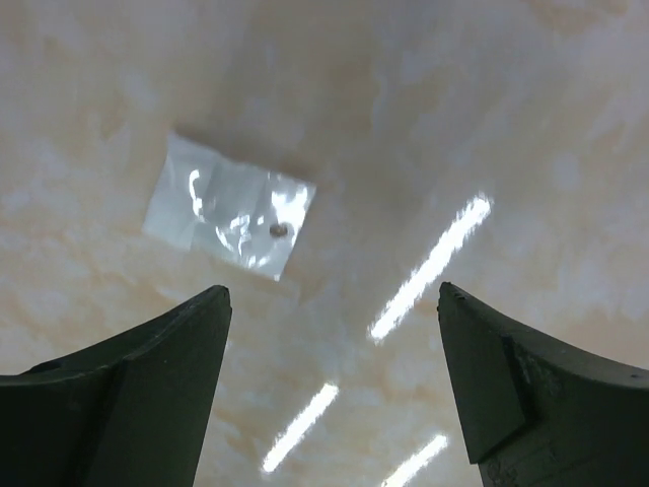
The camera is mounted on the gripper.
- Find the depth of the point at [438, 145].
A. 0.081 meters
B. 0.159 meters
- B. 0.159 meters
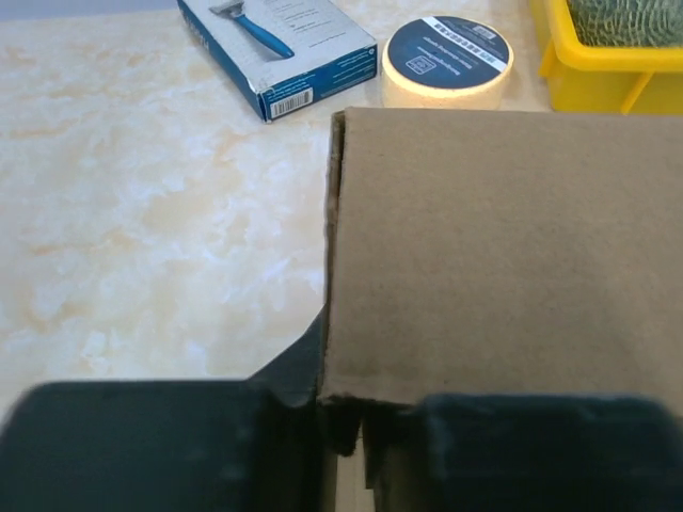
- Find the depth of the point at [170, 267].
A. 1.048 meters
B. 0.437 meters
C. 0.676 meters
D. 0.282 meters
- D. 0.282 meters
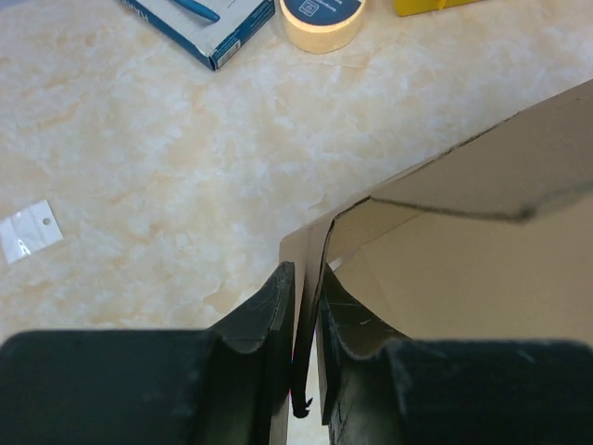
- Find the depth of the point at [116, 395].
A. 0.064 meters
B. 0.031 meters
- B. 0.031 meters
